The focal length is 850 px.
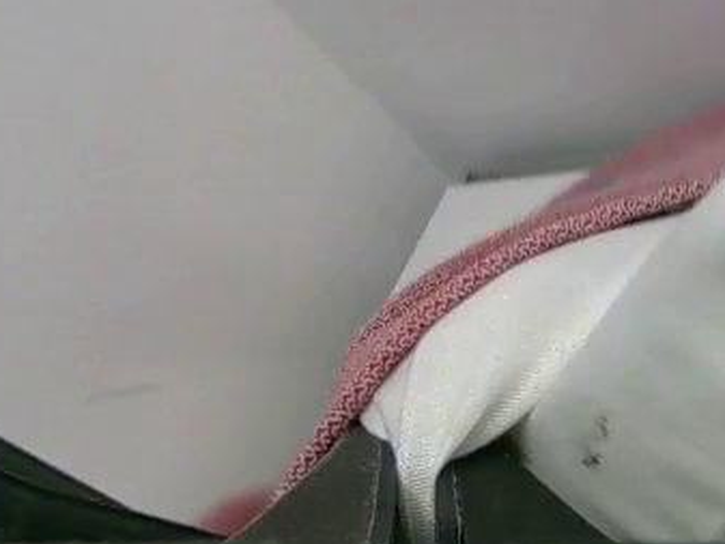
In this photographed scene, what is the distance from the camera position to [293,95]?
2.981 feet

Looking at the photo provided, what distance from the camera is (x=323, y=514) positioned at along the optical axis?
0.09 m

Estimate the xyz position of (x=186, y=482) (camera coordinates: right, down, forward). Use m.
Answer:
(-0.173, 0.209, 0.853)

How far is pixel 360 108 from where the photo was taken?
0.96m

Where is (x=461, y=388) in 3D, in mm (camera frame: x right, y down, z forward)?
(13, 15, 111)

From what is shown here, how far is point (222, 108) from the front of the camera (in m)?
0.86

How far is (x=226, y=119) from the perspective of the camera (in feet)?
2.85

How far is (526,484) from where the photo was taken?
3.74 inches

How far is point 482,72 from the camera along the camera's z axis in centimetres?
83.1

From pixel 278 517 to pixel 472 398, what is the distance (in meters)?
0.03

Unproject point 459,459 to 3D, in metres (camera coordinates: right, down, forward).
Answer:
(0.012, 0.023, 0.104)

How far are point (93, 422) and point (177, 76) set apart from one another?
338 millimetres

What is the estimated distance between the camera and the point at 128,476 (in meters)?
0.82

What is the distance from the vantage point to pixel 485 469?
0.10m
